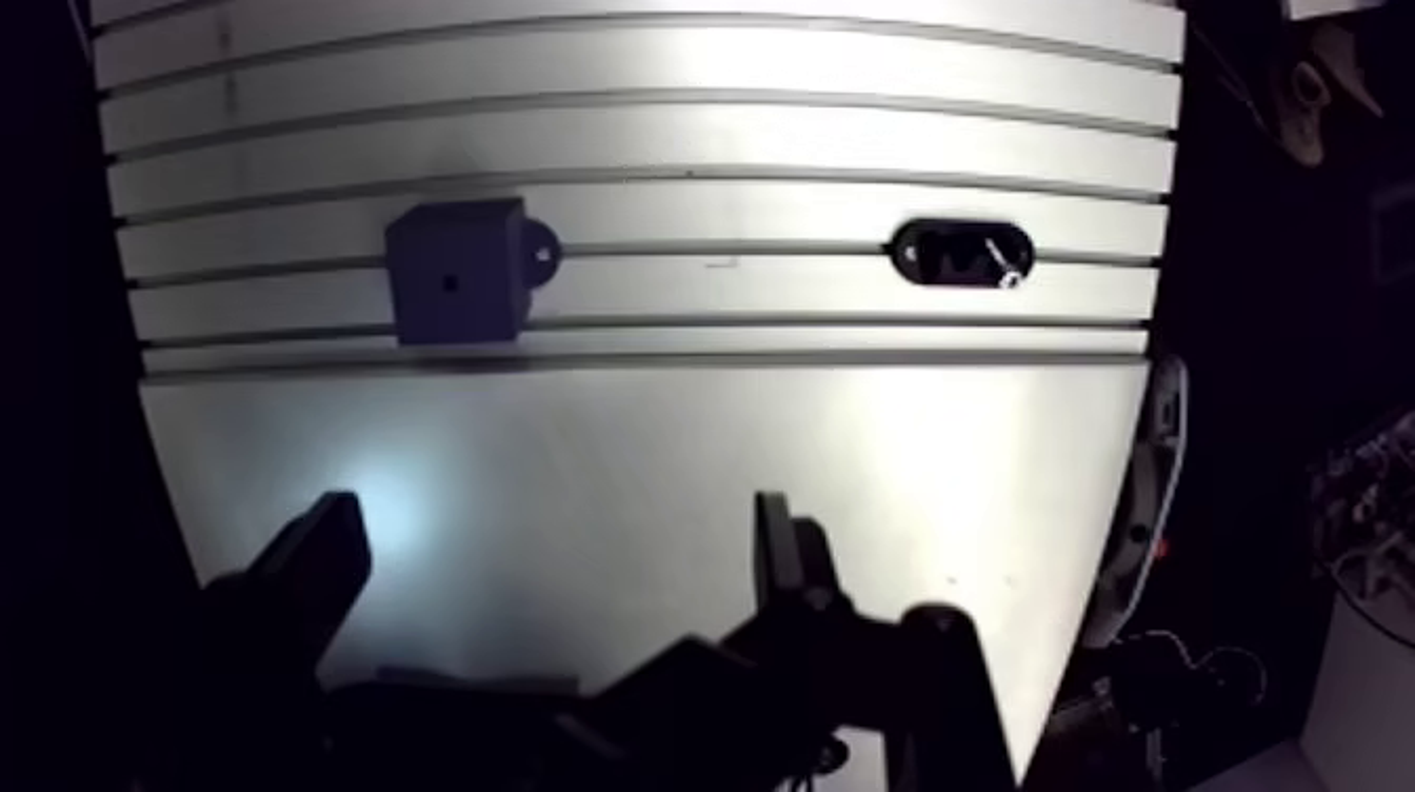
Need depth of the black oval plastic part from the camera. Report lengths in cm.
approximately 51.2 centimetres
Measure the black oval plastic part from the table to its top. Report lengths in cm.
approximately 2.9 centimetres
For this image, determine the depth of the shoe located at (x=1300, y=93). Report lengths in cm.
approximately 124.5 centimetres
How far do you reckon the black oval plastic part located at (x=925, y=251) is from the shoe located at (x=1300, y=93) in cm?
approximately 144.9 centimetres
